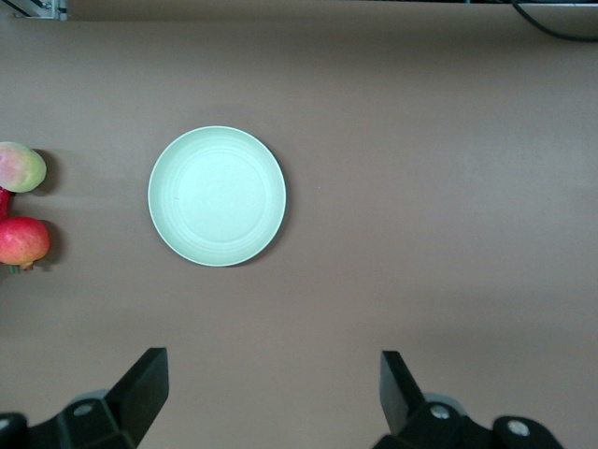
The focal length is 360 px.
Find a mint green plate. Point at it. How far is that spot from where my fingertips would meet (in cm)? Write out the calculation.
Where the fingertips would meet: at (277, 357), depth ~ 16.4 cm
Mint green plate: at (217, 194), depth ~ 60.5 cm
Forward = object depth - fingertip depth = 60.5 - 16.4 = 44.1 cm
Right of the fingertips ~ -13.0 cm
Down from the fingertips ~ -11.3 cm
Distance = sqrt(forward**2 + right**2 + down**2) = sqrt(44.1**2 + (-13.0)**2 + (-11.3)**2) = 47.3 cm
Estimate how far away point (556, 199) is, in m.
0.58
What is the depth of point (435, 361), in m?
0.60
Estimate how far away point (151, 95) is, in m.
0.61
